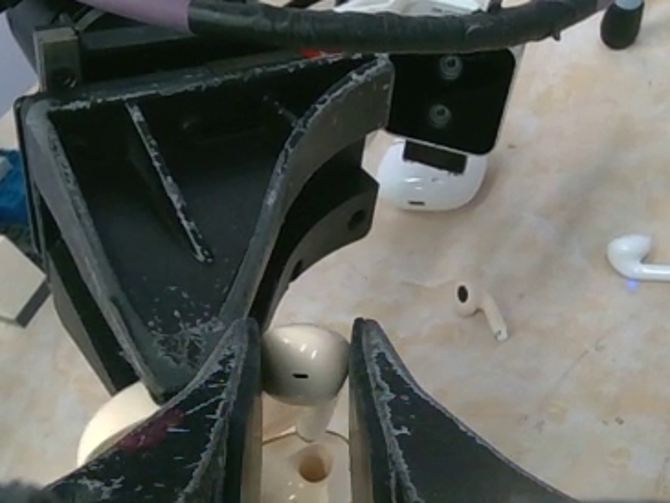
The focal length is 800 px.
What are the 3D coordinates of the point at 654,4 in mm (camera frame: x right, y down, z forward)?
(174, -134, 426)

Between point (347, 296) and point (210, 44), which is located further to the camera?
point (347, 296)

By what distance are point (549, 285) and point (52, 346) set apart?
274mm

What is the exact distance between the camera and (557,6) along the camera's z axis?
17.5 centimetres

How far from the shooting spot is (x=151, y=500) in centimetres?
7.2

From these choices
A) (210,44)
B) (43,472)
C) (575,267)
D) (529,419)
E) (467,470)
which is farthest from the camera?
(43,472)

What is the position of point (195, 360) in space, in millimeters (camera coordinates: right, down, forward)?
(-27, 21, 152)

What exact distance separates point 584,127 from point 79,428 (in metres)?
0.290

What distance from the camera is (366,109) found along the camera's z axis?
0.732 ft

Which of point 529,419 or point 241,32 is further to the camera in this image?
point 529,419

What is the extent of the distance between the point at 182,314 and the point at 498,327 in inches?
7.79

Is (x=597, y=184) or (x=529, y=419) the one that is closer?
(x=529, y=419)

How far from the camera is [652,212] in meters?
0.341

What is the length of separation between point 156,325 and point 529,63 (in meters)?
0.336

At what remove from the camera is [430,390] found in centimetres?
32.8

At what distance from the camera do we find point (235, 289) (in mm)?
167

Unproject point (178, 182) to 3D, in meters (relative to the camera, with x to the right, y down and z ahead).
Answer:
(-0.037, -0.016, 0.186)

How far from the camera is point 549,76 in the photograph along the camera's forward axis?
42.3 centimetres

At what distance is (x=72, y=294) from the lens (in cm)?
19.8

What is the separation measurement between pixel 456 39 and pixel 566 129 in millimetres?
242

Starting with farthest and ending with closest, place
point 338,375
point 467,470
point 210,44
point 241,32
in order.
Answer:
point 210,44 → point 241,32 → point 338,375 → point 467,470

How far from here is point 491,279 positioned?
1.158ft

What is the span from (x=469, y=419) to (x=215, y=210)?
17.1 cm
